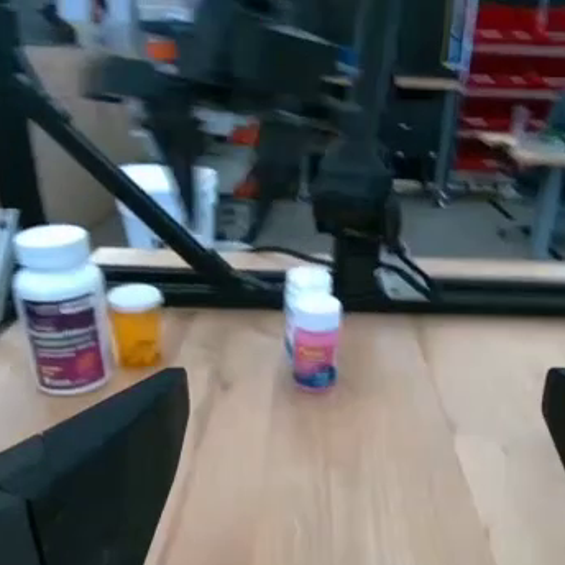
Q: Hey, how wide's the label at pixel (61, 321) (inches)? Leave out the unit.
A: 2.0
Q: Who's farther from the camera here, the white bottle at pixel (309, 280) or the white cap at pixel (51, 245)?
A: white bottle
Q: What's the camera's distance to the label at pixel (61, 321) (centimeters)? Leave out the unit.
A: 40.5
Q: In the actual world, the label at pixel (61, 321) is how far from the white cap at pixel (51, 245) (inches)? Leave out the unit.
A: 2.3
